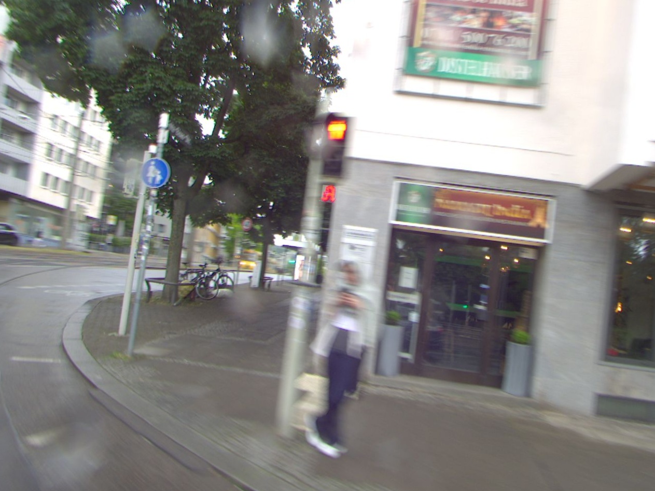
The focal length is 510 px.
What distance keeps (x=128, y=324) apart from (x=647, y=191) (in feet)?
28.5

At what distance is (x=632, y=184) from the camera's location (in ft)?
22.2

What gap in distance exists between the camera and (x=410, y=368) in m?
7.70

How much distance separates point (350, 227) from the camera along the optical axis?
7568 millimetres

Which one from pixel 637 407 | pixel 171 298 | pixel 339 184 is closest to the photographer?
pixel 339 184

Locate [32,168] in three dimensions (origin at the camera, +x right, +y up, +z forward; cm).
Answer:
(-2694, 676, 5028)

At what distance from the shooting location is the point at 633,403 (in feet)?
22.0

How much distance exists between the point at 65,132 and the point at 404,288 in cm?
5531

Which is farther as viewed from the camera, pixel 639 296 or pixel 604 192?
pixel 639 296

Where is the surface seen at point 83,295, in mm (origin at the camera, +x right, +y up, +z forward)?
(-6523, -1304, 14359)

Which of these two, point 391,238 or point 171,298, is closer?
point 391,238

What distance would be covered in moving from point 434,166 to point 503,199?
110 centimetres

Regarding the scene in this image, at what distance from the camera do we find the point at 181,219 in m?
14.3

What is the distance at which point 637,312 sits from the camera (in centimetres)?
1146

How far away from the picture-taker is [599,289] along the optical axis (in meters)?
6.95

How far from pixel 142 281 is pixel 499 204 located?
1756cm

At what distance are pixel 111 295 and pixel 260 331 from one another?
5.30 metres

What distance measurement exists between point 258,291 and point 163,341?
14.1 metres

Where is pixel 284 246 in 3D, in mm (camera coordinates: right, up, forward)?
(-2533, -67, 31502)

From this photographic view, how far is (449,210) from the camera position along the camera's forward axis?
743 centimetres

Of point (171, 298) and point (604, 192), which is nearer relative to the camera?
point (604, 192)

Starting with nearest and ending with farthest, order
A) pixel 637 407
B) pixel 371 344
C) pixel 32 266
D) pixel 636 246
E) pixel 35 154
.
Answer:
pixel 371 344 → pixel 637 407 → pixel 636 246 → pixel 32 266 → pixel 35 154

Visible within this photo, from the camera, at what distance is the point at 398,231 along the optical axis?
798 cm
